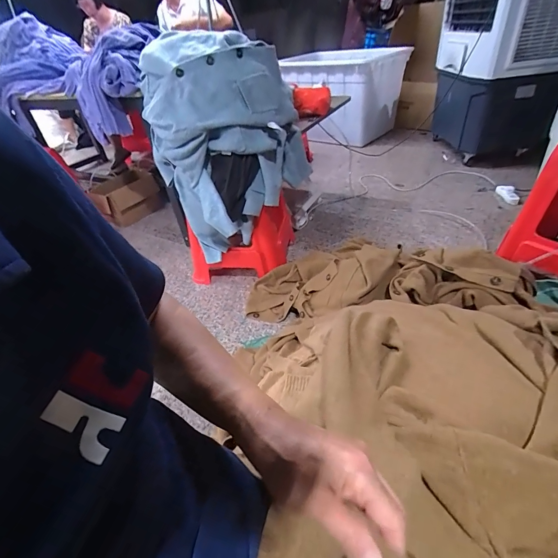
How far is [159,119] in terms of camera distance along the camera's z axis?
947 mm

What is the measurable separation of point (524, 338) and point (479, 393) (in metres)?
0.152

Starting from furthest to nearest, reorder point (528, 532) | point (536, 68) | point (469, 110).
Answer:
1. point (469, 110)
2. point (536, 68)
3. point (528, 532)

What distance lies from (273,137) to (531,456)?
1.006 meters

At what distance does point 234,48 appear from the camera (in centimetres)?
93.7

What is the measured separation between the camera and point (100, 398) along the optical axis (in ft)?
0.577

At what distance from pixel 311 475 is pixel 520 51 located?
189.8cm

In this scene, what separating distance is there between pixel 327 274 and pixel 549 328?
0.622 meters

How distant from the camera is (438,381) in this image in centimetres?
46.2

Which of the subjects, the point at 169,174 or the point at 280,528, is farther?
the point at 169,174

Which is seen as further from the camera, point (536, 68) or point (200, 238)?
point (536, 68)

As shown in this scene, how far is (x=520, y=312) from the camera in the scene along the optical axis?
644 mm

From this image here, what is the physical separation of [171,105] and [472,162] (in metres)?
1.618

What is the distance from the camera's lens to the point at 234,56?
3.106 ft

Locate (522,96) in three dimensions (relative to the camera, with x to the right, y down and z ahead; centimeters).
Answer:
(110.9, -83.0, 149.3)

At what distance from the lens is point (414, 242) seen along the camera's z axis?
1415 millimetres

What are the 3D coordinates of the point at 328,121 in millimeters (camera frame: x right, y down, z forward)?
(245, -776, 1610)

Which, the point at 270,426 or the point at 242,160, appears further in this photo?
the point at 242,160

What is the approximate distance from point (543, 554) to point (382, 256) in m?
0.783

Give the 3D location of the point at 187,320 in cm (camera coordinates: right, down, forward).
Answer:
(-10.1, 4.6, 36.4)

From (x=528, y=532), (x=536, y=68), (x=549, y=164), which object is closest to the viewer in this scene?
(x=528, y=532)

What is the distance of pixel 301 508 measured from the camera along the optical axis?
0.233 meters

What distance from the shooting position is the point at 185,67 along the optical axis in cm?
94.0
